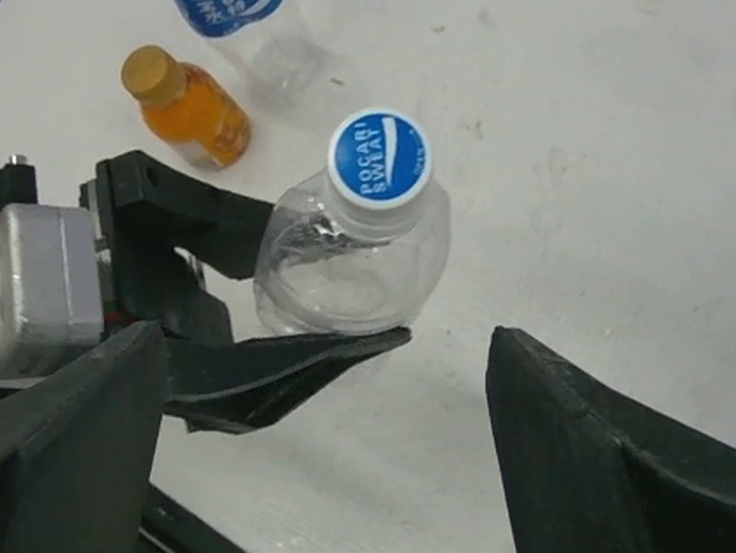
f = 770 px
From where this photo was taken, how far away is the surface at (632,249)? Round it.
I'd estimate 53 centimeters.
What is the depth value of the surface at (623,172)? Round it.
55 centimeters from the camera.
How far back from the lens is the surface at (493,262)? Round it.
It's about 55 centimeters away.
Depth estimate for the surface at (465,108), please. Round it.
It's about 59 centimeters away.
Tell me if the surface at (502,20) is nearer to the camera than 30 centimeters.
no
Between the surface at (477,477) and the surface at (96,112), which is nearer the lens?
Pretty sure it's the surface at (477,477).
